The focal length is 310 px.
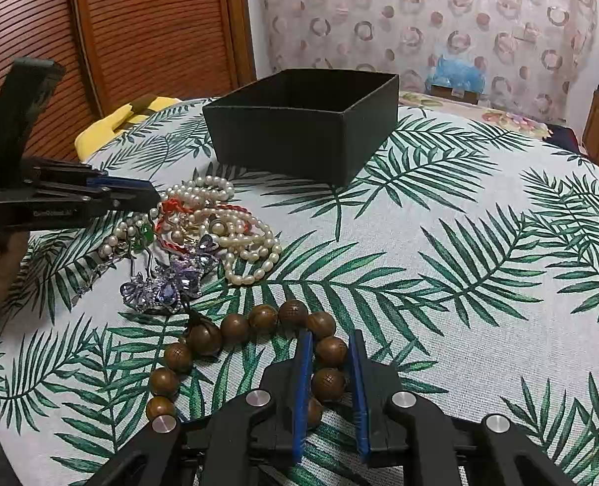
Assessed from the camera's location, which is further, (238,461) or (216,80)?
(216,80)

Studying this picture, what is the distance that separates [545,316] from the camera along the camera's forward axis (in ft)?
0.379

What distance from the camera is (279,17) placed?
1.815 metres

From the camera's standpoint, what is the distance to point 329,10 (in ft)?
5.429

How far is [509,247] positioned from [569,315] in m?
0.057

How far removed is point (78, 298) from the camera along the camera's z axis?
0.556 feet

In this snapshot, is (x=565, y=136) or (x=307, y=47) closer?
(x=565, y=136)

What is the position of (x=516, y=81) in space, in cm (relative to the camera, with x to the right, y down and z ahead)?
(134.0, -108.0, 137.9)

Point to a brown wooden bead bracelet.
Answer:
[251, 323]

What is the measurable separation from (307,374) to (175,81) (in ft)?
4.094

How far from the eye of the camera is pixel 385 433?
6.3cm

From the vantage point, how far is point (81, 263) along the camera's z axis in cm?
19.6

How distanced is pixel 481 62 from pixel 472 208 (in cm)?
200.5

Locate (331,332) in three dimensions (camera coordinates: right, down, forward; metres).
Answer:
(0.013, 0.038, 0.126)

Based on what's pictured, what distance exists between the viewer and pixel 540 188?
0.189 meters

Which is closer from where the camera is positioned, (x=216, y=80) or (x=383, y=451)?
(x=383, y=451)

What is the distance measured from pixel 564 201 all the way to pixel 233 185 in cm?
26.6

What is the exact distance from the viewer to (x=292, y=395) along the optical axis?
3.12 inches
